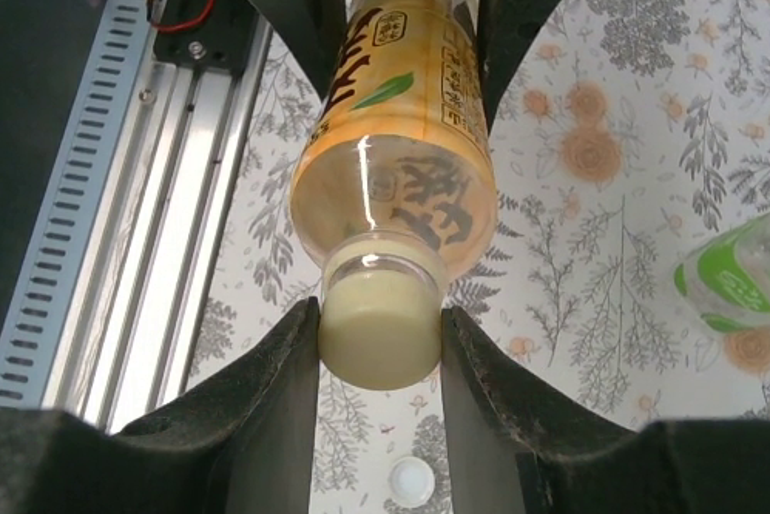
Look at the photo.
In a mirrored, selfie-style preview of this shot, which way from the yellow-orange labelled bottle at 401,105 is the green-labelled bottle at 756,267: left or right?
left
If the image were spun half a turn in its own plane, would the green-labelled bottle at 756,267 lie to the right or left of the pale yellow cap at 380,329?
left
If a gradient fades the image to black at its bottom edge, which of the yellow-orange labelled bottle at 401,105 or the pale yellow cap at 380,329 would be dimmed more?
the pale yellow cap
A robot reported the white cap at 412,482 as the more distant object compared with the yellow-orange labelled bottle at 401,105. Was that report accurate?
yes
